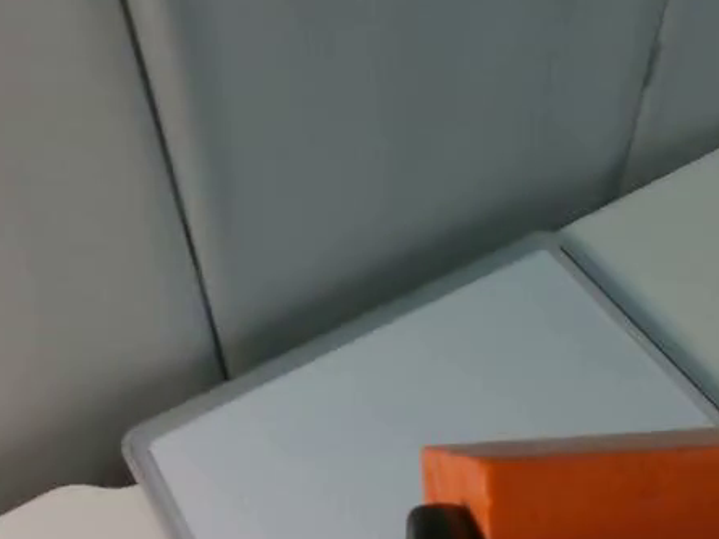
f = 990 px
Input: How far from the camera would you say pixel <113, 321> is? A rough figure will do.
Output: 687 mm.
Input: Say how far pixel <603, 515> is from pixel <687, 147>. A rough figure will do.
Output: 867 mm.
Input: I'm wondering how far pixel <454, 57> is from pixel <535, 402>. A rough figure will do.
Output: 257 mm.
